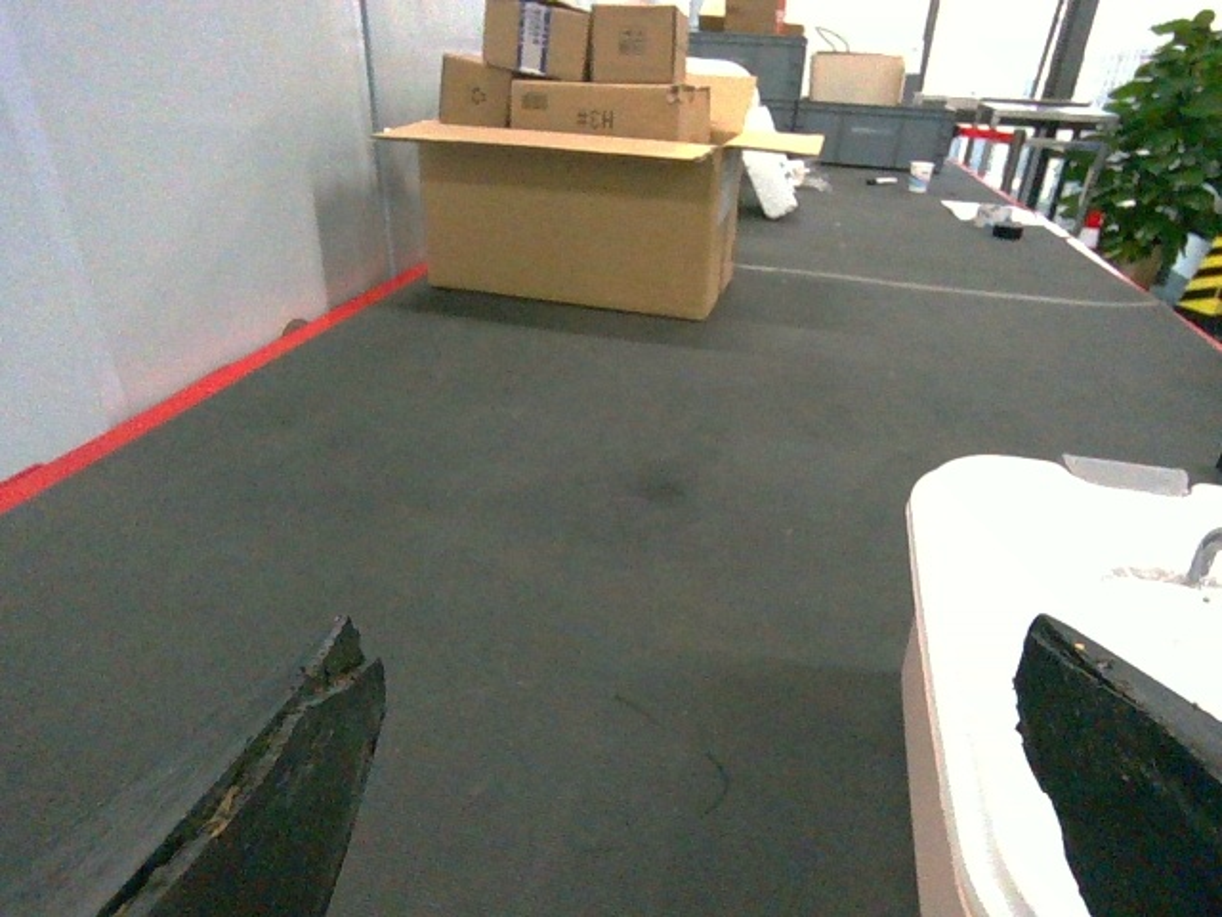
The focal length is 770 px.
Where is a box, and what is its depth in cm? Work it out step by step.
Pixel: (537, 39)
Endpoints: (484, 34), (587, 44)
Span in pixels = √((587 − 484)² + (44 − 34)²) = 103 px
True span ≈ 14.7 cm
Depth = focal length × true span / span in pixels = 770 × 14.7 / 103 = 109.9 cm
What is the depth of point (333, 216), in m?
1.126
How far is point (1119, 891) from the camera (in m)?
0.082
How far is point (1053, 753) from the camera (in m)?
0.093
